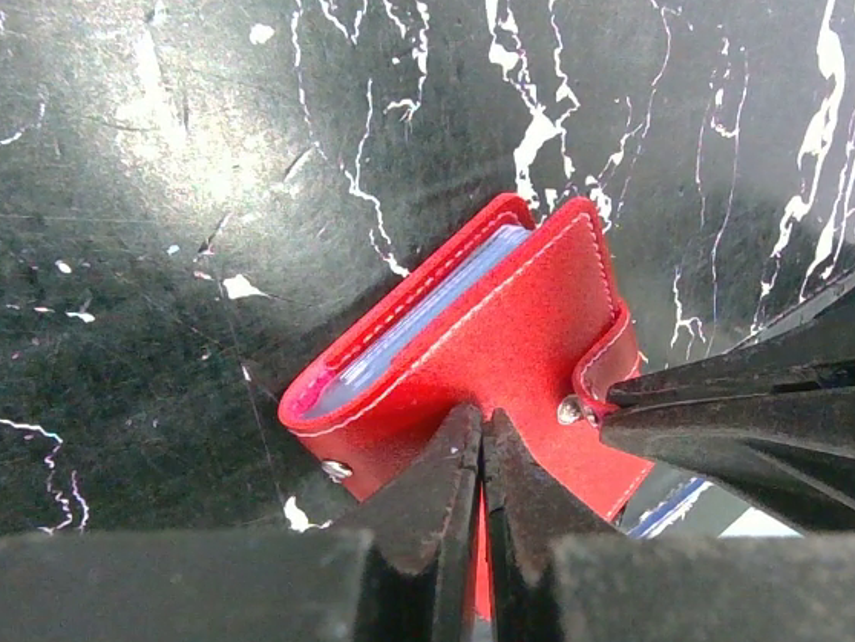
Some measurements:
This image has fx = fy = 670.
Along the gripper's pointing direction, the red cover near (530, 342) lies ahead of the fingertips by 13 millimetres.
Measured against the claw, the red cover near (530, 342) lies right.
